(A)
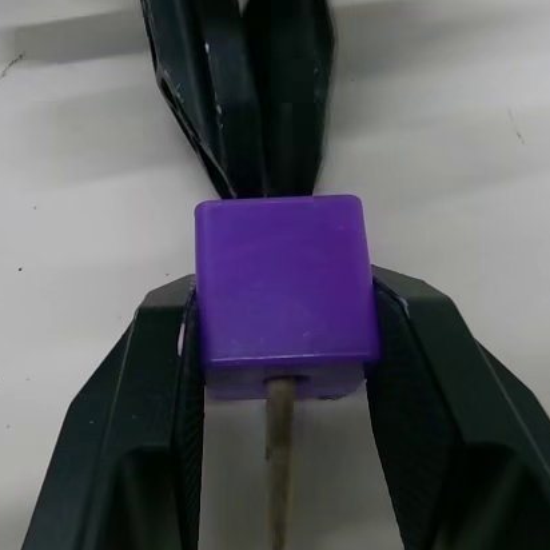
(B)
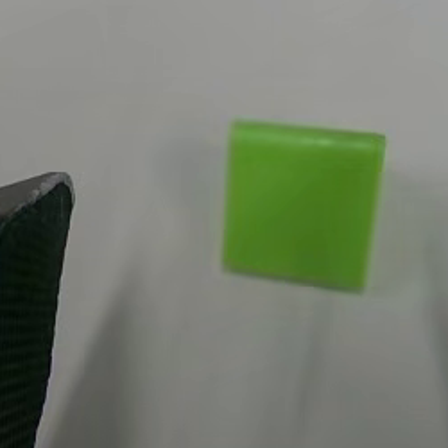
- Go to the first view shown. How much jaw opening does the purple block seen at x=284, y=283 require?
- Maybe 27mm.
